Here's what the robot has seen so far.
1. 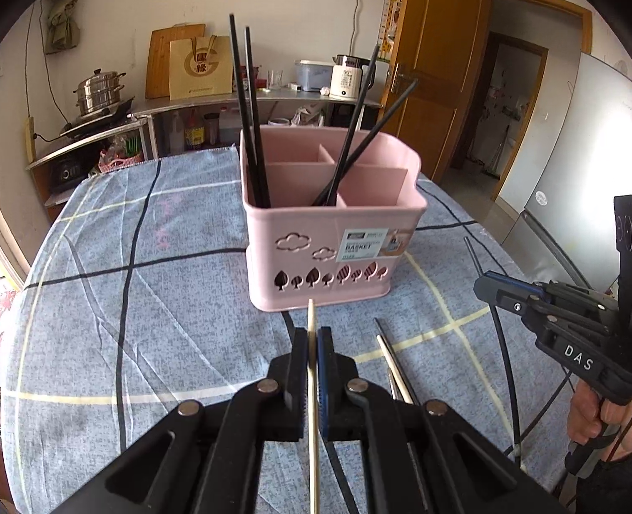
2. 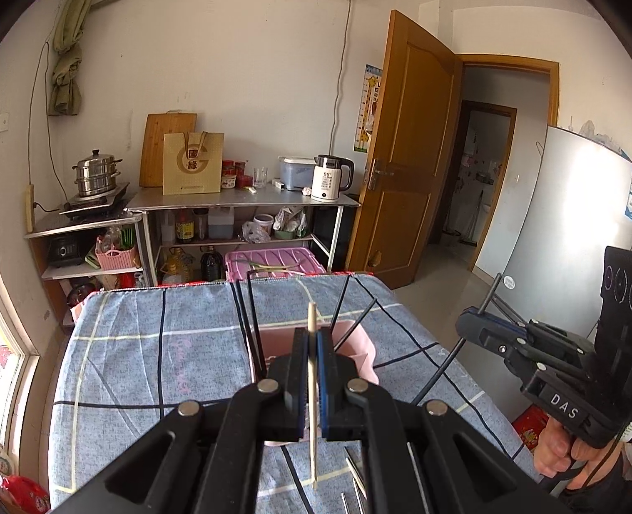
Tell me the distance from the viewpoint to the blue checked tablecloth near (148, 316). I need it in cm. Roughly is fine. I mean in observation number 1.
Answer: about 20 cm
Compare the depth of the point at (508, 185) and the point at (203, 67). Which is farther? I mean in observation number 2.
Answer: the point at (508, 185)
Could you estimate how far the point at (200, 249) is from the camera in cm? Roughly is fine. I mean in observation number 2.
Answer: about 152 cm
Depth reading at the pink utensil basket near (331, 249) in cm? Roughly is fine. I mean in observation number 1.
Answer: about 20 cm
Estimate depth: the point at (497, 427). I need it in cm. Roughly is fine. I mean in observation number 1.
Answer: about 16 cm
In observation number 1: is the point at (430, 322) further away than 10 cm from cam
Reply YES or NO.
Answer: YES
